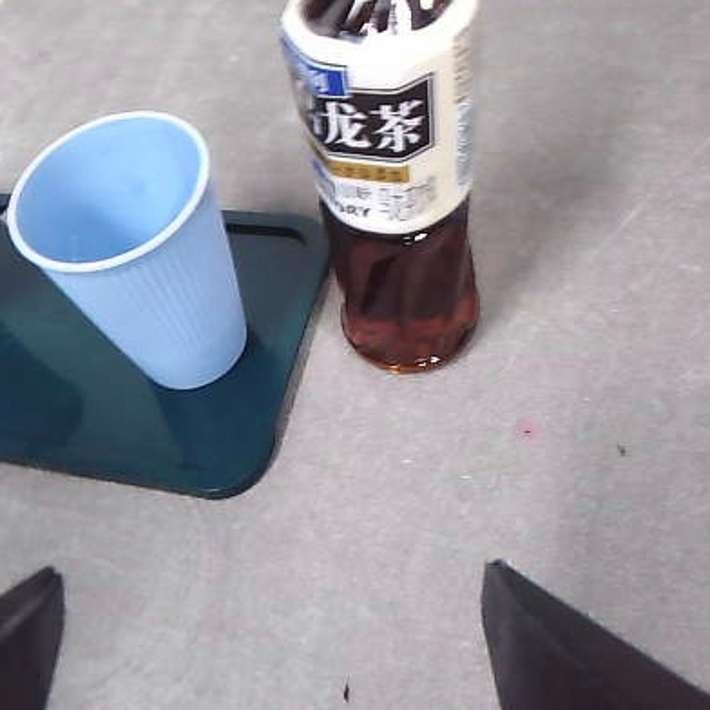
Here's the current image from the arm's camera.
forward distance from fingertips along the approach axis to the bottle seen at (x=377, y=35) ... 13.9 cm
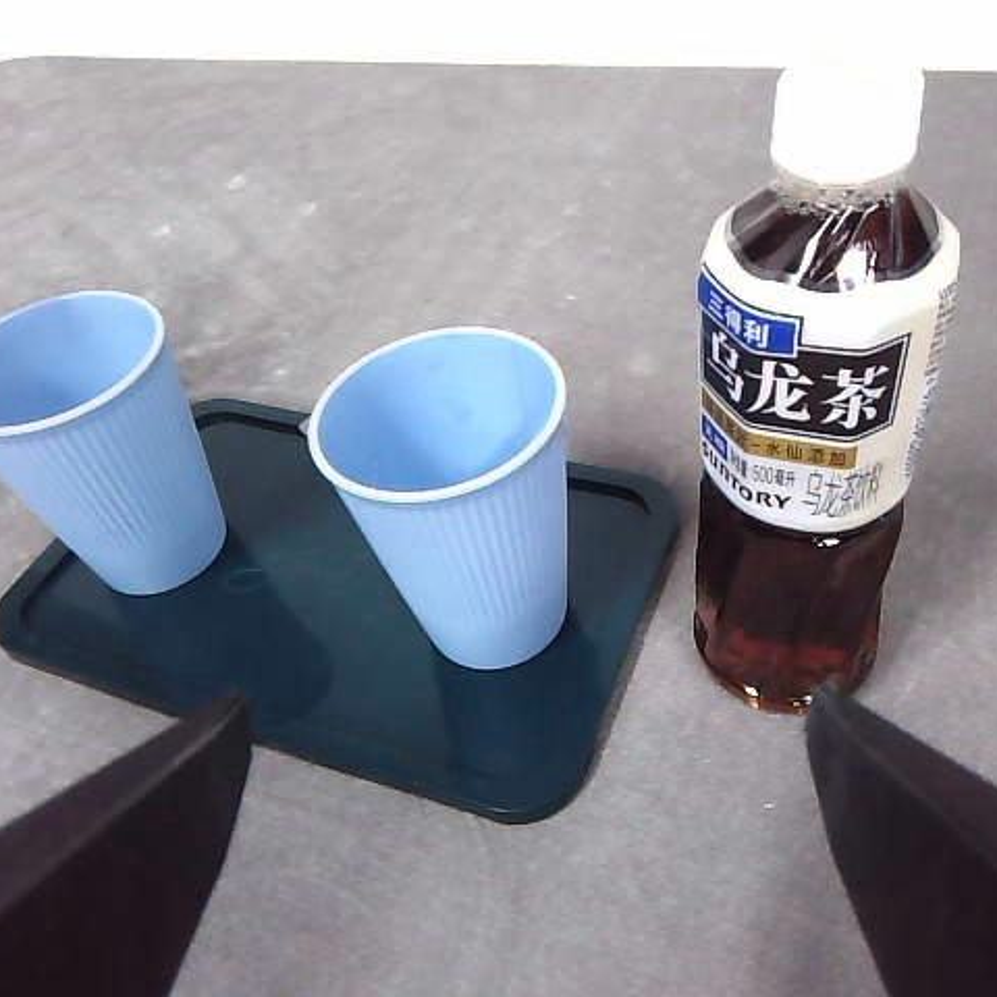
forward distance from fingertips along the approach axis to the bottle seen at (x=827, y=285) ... 10.4 cm
